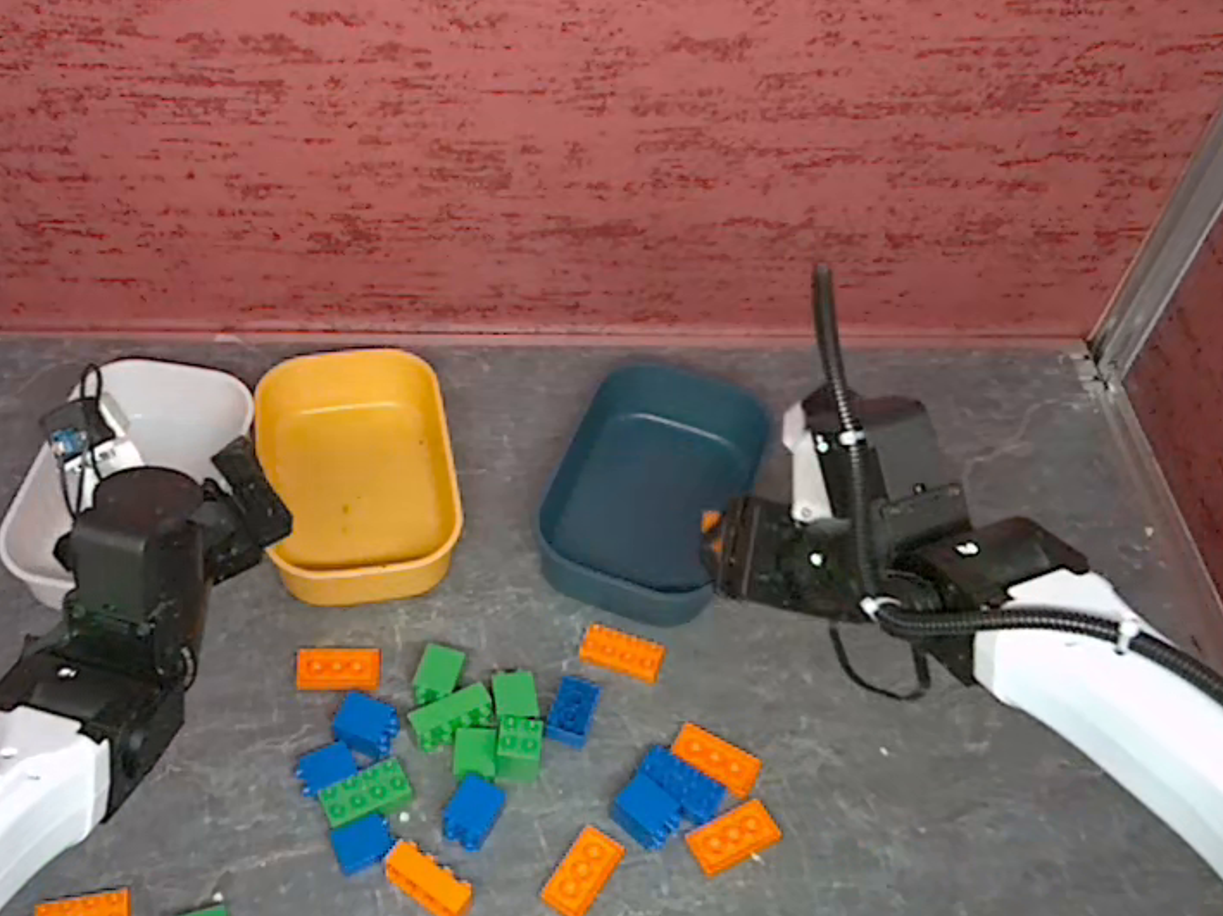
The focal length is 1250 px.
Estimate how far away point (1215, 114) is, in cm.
107.4
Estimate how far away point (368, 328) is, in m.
1.27
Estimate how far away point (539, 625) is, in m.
1.04
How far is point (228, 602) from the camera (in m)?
1.04
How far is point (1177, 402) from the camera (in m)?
1.19
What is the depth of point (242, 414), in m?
1.10
